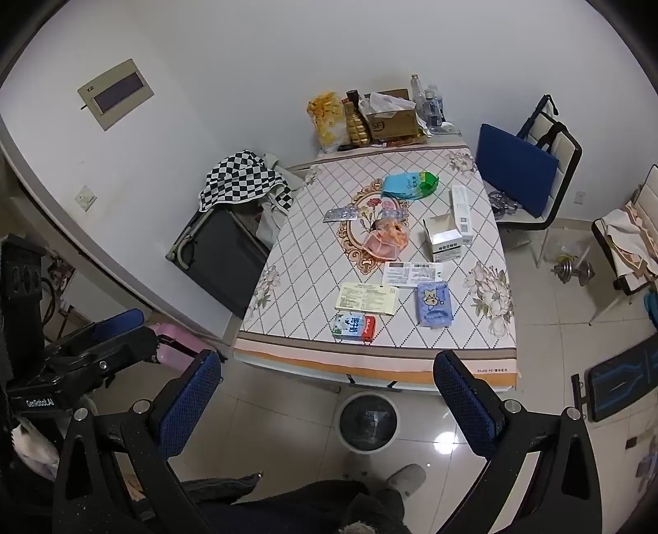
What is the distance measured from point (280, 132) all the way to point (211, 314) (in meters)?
1.162

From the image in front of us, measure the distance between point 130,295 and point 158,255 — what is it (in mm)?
1268

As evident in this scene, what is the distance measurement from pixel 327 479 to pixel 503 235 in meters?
1.717

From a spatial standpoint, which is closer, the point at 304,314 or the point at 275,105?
the point at 304,314

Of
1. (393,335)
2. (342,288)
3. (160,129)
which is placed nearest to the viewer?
(393,335)

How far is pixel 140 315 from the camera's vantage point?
19.6 centimetres

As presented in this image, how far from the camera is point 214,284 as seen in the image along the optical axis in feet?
4.334

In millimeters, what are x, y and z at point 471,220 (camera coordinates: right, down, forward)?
(403, -161, 606)

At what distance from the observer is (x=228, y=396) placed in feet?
4.363

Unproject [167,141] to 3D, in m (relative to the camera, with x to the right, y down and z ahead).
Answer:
(-0.858, -0.747, 1.022)

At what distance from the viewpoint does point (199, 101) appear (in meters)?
1.076

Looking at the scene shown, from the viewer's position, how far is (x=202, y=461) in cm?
111.0

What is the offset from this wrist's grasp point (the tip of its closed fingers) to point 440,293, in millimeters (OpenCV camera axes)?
(239, -5, 365)

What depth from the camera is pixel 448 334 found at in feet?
1.559

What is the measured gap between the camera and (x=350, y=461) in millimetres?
945

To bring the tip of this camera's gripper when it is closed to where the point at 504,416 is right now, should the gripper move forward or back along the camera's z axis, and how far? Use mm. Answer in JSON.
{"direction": "back", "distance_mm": 72}

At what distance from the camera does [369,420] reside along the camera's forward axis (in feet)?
3.264

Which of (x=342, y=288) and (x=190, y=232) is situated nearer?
(x=342, y=288)

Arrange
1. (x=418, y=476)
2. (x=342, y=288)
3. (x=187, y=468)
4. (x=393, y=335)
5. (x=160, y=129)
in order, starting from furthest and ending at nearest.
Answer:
1. (x=187, y=468)
2. (x=160, y=129)
3. (x=418, y=476)
4. (x=342, y=288)
5. (x=393, y=335)

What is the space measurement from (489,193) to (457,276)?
840mm

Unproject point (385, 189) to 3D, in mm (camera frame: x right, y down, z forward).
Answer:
(189, -286, 756)

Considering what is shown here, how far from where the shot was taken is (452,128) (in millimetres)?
888

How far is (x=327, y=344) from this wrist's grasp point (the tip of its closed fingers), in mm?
448

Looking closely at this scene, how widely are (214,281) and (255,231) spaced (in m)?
0.389

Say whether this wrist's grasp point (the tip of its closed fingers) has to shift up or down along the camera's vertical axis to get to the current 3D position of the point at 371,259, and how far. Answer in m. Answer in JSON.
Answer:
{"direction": "up", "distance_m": 0.087}

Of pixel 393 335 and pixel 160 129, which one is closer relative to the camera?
pixel 393 335

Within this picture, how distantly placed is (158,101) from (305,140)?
901 millimetres
